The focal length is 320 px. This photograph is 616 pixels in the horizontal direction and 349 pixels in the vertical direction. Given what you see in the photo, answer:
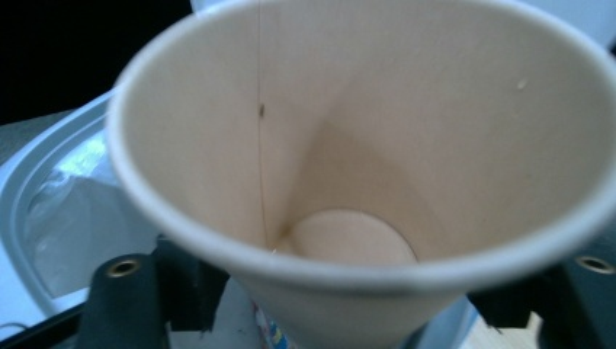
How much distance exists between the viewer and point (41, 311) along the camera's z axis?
0.319 feet

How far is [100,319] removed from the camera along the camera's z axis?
0.172 ft

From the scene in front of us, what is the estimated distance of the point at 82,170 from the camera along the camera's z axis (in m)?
0.149

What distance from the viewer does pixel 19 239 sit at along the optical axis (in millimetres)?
116

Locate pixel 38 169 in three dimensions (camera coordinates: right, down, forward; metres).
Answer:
(-0.117, -0.002, 0.136)

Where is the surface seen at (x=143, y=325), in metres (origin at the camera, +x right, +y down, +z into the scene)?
(-0.027, 0.025, 0.052)

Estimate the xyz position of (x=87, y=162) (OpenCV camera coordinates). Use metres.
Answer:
(-0.106, -0.006, 0.151)

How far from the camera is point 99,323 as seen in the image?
0.169ft

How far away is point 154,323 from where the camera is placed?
5.2 centimetres

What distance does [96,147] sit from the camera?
0.155 m

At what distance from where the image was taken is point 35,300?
10.0 cm

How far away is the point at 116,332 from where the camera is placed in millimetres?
50
